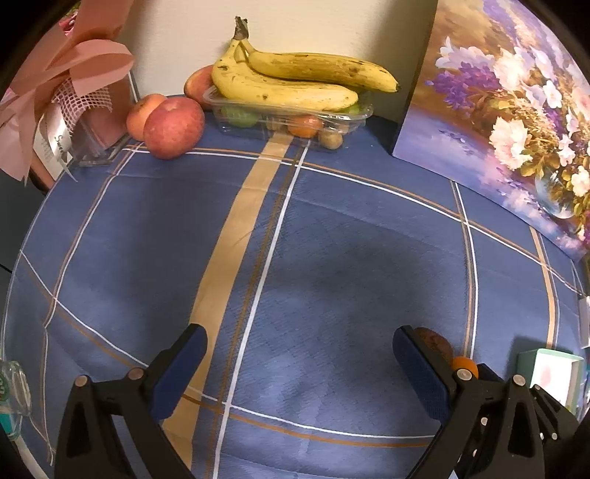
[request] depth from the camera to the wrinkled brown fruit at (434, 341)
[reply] roughly 0.14m
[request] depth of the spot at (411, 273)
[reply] roughly 0.18m
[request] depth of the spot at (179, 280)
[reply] roughly 0.16m
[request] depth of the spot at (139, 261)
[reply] roughly 0.17m
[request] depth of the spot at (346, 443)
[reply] roughly 0.12m
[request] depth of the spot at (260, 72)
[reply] roughly 0.20m
